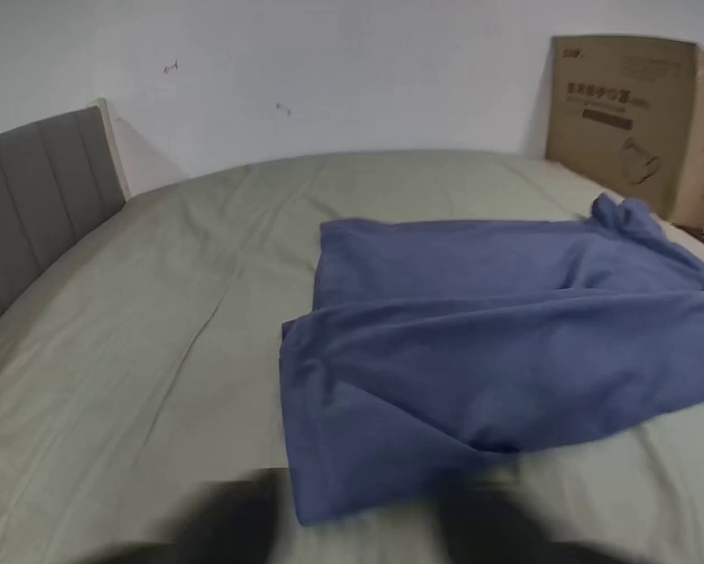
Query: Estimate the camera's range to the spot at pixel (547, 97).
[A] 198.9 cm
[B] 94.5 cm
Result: B
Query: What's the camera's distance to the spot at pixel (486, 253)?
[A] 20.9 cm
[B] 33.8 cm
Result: B
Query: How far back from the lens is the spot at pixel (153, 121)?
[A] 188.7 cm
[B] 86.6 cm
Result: B
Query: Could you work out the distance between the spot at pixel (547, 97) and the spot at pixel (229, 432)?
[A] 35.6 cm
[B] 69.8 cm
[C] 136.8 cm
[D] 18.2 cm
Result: C
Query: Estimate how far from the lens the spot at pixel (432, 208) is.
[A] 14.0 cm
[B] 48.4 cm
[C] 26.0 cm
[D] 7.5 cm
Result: B
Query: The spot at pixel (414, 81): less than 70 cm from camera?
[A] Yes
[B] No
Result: B
